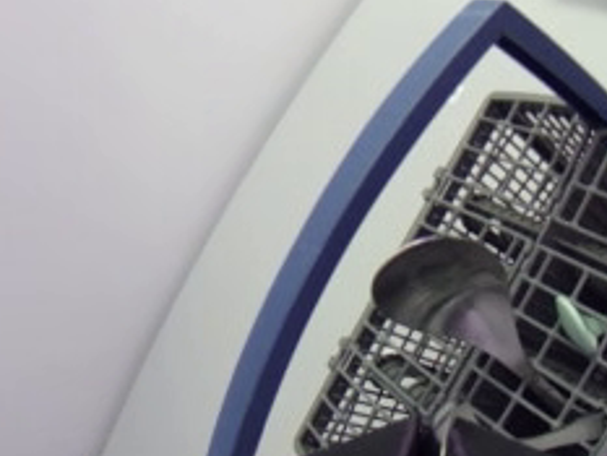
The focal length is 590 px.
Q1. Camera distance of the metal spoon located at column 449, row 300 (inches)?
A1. 7.2 in

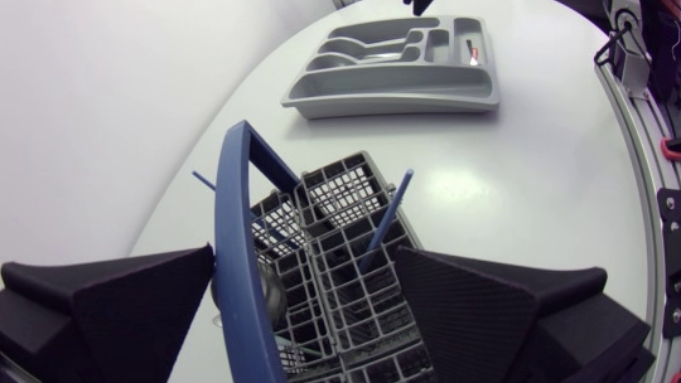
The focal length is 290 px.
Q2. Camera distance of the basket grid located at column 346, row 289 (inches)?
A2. 7.5 in

